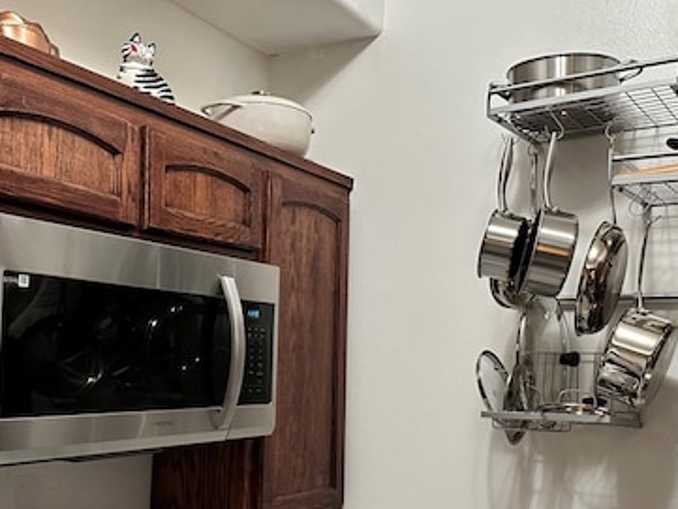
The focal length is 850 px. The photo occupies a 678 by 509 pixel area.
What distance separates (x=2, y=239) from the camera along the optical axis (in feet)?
4.19

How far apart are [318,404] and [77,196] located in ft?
2.89

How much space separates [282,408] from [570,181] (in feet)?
2.84

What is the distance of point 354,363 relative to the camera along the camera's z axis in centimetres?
225

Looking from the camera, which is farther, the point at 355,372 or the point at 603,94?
the point at 355,372

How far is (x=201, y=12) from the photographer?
223cm

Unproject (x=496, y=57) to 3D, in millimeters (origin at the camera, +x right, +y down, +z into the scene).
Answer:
(391, -485, 2151)

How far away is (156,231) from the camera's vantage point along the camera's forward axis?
5.41 feet

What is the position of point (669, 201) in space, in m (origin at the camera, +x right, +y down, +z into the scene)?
(0.71, -0.11, 1.84)

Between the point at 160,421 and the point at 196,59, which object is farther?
the point at 196,59

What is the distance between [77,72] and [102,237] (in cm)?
31

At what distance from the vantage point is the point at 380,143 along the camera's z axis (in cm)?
228

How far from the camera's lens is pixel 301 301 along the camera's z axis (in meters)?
2.06

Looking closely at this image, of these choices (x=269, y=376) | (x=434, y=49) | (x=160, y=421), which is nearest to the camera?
(x=160, y=421)

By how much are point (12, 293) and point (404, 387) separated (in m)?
1.14

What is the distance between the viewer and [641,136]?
194 centimetres

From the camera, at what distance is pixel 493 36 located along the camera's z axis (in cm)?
216

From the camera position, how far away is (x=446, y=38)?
2223 mm

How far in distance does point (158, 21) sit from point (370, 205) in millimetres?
704

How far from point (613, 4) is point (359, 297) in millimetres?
934

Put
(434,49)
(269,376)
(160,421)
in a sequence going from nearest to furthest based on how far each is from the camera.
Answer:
(160,421)
(269,376)
(434,49)

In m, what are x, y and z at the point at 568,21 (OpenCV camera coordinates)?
(0.55, -0.55, 2.08)

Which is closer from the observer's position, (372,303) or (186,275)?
(186,275)
